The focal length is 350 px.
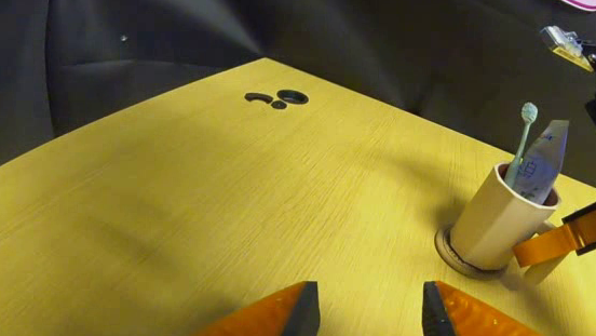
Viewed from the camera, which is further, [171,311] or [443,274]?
[443,274]

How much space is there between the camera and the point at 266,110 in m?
0.52

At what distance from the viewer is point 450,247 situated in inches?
12.97

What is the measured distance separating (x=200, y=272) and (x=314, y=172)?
0.20 m

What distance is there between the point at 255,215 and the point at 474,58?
462mm

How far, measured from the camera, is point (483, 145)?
60.0 centimetres

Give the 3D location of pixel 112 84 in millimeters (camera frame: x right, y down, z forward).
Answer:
(-435, -195, 692)

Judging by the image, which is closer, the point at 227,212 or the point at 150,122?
the point at 227,212

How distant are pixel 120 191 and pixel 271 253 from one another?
0.529ft

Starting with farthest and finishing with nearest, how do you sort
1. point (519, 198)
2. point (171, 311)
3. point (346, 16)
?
point (346, 16), point (519, 198), point (171, 311)

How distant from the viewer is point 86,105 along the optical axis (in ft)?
2.23

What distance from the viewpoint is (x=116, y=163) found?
33.9 centimetres

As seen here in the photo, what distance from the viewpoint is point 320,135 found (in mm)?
493

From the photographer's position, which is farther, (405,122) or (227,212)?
(405,122)

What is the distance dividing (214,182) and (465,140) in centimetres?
47.7

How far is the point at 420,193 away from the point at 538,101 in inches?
12.80

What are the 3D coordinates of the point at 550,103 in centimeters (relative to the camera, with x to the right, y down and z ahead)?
(44.1, -12.4, 48.1)

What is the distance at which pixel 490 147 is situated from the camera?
60.0cm

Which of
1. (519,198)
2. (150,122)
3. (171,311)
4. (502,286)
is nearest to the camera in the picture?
(171,311)

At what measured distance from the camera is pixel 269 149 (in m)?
0.43

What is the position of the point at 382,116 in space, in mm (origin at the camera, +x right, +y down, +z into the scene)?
(153, -107, 607)

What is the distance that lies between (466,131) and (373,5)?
33.1 centimetres

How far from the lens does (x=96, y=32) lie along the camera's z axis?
2.002 feet
